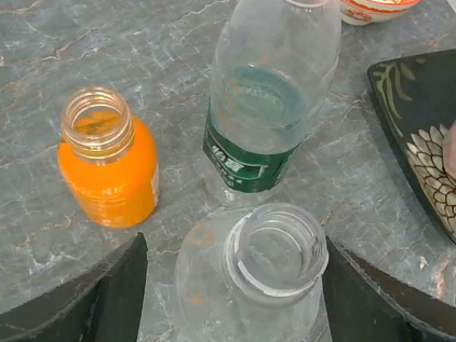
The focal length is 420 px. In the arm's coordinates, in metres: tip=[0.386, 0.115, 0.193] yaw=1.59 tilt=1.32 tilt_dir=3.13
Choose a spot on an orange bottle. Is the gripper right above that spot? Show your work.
Orange bottle: pixel (106, 153)
Spot straight below the gripper: (234, 248)
Gap right in the image: about -0.066 m
Gap up in the image: about 0.079 m
Image right, in the arm's axes = (cos(yaw), sin(yaw)) = (cos(1.59), sin(1.59)) = (-0.019, 1.000)
Image up, in the arm's axes = (-sin(yaw), cos(yaw)) = (-1.000, -0.019)
Move = gap right * image right + gap up * image up = -0.066 * (-0.019, 1.000) + 0.079 * (-1.000, -0.019) = (-0.078, -0.068) m
Target = tip + move = (0.386, 0.115) + (-0.078, -0.068) = (0.308, 0.047) m
Length of the move = sqrt((-0.078)^2 + (-0.068)^2) = 0.103 m
Lined up (within 0.02 m)? 0.103 >= 0.02, so no
